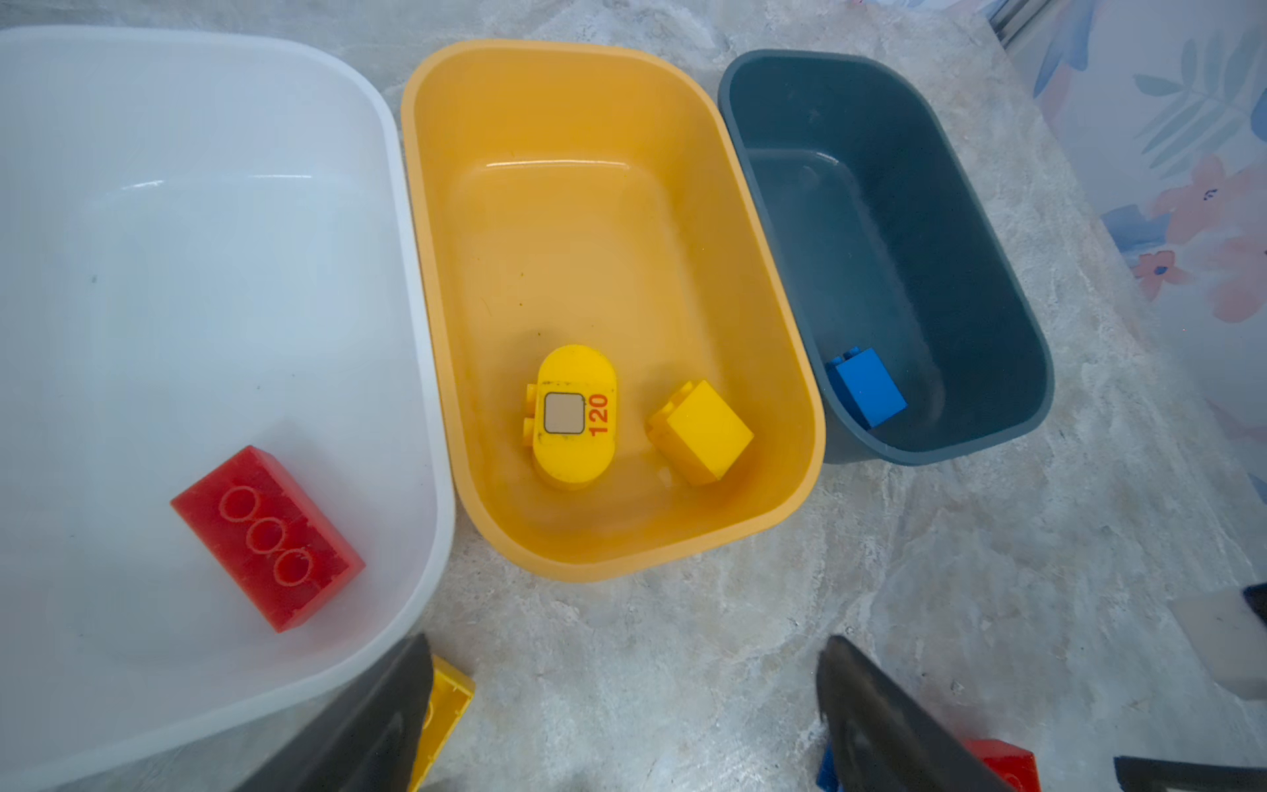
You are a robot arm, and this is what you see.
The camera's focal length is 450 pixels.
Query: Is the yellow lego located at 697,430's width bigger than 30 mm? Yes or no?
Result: Yes
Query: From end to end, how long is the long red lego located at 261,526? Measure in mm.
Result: 67 mm
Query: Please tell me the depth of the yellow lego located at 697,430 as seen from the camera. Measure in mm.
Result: 224 mm
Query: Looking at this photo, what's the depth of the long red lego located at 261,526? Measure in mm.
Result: 178 mm
